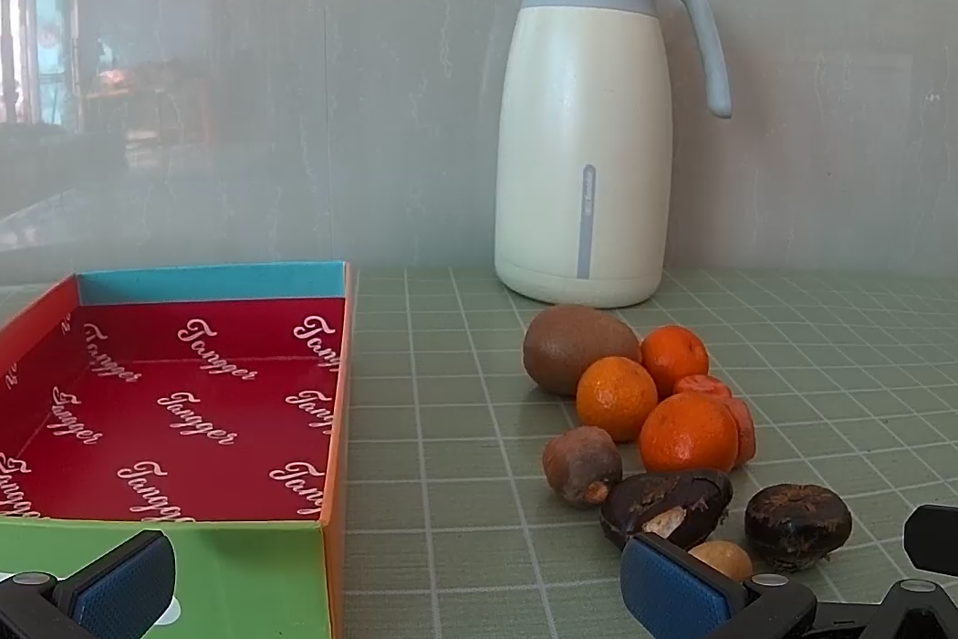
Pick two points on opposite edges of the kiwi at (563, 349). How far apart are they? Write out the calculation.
Real span ~ 5.5 cm
Edge pixels: (524, 370), (621, 320)
Span in the image = sqrt((621 - 524)**2 + (370 - 320)**2) = 109 px
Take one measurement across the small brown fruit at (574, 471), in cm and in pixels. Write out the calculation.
Real span ~ 3.0 cm
Edge pixels: (548, 483), (619, 452)
Span in the image = sqrt((619 - 548)**2 + (483 - 452)**2) = 77 px
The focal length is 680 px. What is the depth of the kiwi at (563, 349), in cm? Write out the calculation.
Distance from the camera = focal length * real span / span in the image = 680 * 5.5 / 109 = 34.3 cm
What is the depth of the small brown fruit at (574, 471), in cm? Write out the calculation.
Distance from the camera = focal length * real span / span in the image = 680 * 3.0 / 77 = 26.5 cm
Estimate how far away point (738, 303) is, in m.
0.472
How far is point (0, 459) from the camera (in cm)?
27.3
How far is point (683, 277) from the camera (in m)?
0.533
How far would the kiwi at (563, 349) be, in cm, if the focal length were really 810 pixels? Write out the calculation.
Distance from the camera = focal length * real span / span in the image = 810 * 5.5 / 109 = 40.9 cm
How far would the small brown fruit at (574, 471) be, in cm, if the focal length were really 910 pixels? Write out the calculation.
Distance from the camera = focal length * real span / span in the image = 910 * 3.0 / 77 = 35.5 cm
